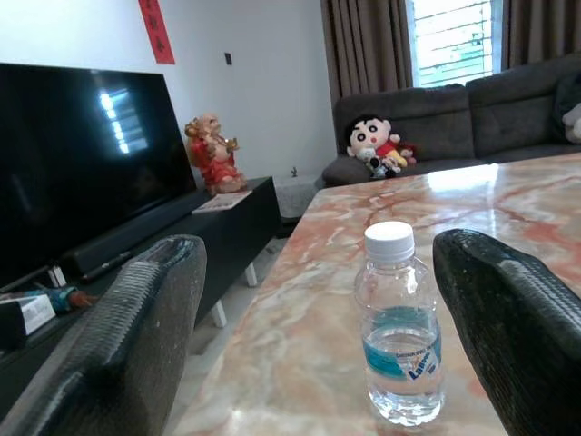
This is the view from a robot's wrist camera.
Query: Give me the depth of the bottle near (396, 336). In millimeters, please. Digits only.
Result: 217
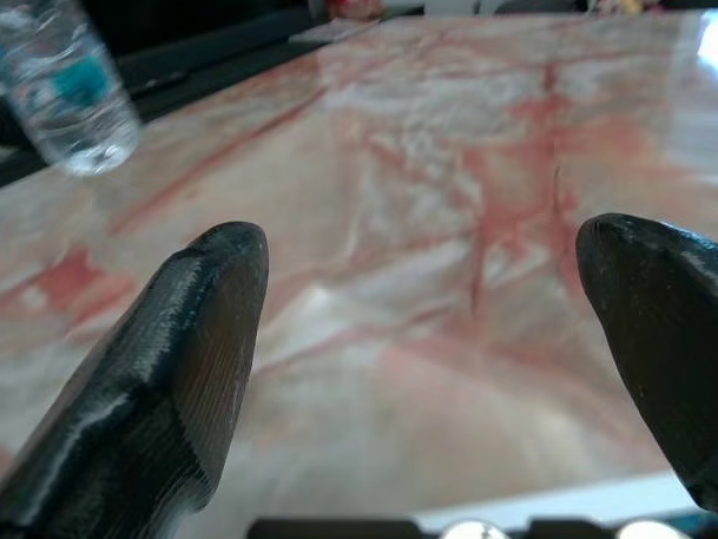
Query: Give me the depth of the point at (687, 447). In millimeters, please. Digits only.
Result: 71
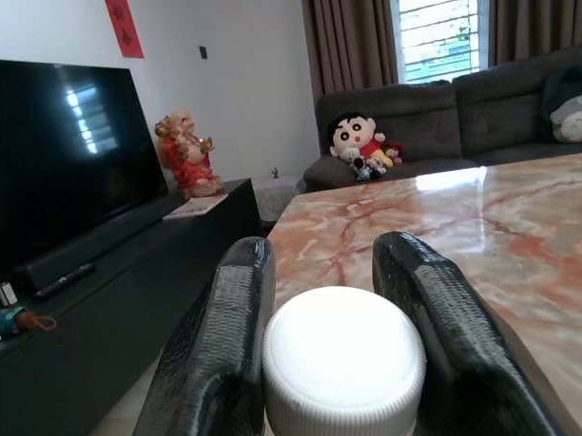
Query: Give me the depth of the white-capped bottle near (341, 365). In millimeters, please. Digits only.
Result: 61
